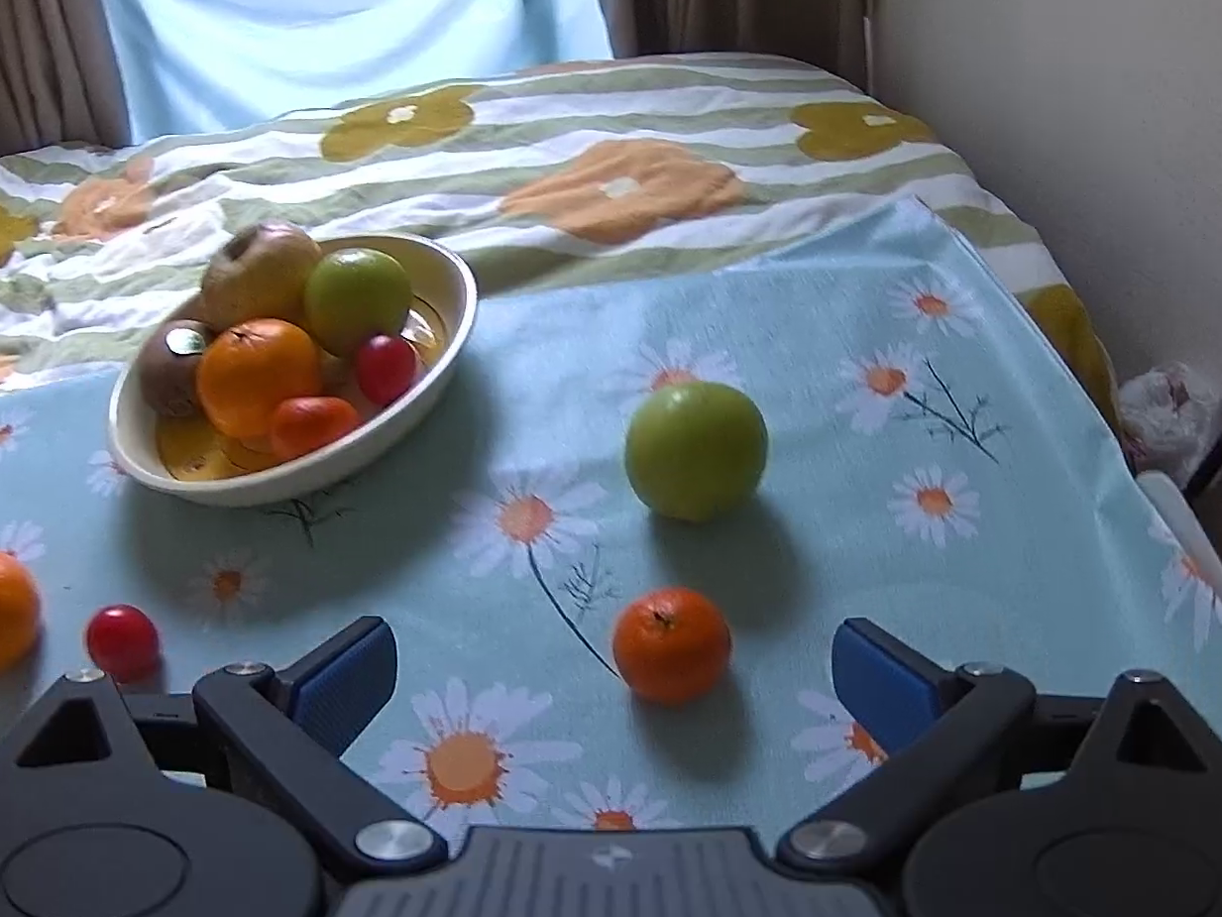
1. Splitting the picture with one vertical line so the green apple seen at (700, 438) and the cherry tomato seen at (122, 639) land on different sides, which side gets the green apple: right or left?
right
2. If this photo were flipped horizontally, left to right, would the cherry tomato seen at (122, 639) be on the right or left side of the green apple?
right
3. If y counts upward from the bottom of the image, does max(y of the cherry tomato seen at (122, 639), y of the green apple) equal the y of the cherry tomato seen at (122, 639)?
no
